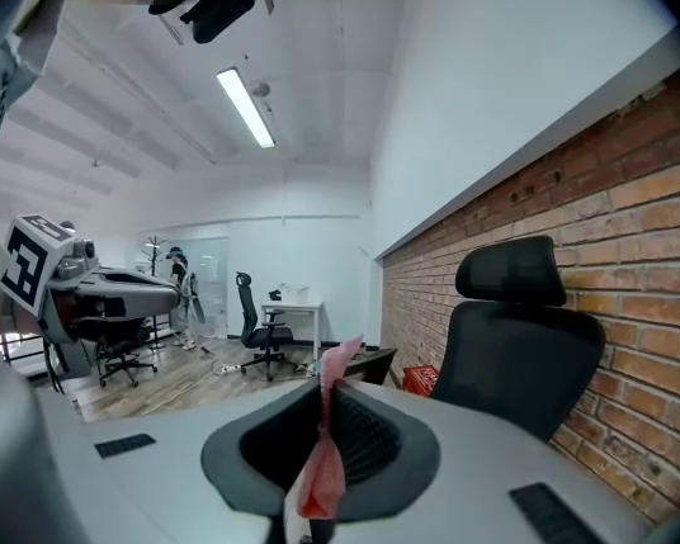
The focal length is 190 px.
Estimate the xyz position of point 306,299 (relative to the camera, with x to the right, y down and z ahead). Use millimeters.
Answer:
(-508, 424, 2847)

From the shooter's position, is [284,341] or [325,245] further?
[325,245]

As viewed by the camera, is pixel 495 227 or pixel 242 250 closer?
pixel 495 227

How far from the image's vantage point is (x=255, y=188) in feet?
10.612

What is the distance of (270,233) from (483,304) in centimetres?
323.6

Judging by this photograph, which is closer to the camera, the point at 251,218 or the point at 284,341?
the point at 284,341

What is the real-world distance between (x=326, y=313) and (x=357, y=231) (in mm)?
1471

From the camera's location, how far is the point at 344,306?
3147 millimetres

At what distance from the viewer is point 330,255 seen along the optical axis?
3.169 metres

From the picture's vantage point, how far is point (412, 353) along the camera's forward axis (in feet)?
5.091

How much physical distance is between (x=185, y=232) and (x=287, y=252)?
7.916 feet

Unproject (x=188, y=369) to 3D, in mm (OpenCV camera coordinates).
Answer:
(-1877, 1213, 1802)

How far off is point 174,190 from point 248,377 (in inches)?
171.65

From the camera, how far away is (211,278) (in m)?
3.266

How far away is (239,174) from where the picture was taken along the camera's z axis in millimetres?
3249

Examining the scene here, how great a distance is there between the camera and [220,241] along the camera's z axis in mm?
3273

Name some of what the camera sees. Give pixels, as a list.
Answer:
- chair (514, 339)

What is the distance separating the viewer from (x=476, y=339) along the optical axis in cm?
58.8
